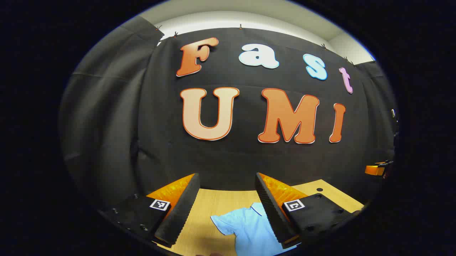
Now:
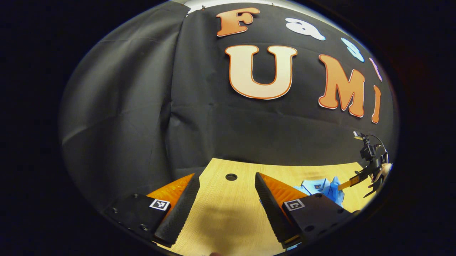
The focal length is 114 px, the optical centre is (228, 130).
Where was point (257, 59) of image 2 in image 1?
[204, 102]
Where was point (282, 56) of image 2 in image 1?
[224, 98]
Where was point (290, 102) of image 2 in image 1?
[233, 140]
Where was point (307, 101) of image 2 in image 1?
[248, 139]
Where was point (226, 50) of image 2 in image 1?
[181, 93]
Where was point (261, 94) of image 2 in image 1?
[207, 135]
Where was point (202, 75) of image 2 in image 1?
[162, 118]
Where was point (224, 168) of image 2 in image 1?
hidden
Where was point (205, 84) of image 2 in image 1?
[164, 125]
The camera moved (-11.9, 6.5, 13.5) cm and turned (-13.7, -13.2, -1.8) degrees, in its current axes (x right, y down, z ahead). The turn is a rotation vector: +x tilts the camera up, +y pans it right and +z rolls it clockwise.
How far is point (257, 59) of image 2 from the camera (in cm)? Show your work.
In image 1: (204, 102)
Lens distortion: too large to triangulate
Depth by eye ≈ 41.1 cm
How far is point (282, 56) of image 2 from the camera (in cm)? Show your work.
In image 1: (224, 98)
Lens distortion: too large to triangulate
Depth by eye ≈ 36.3 cm
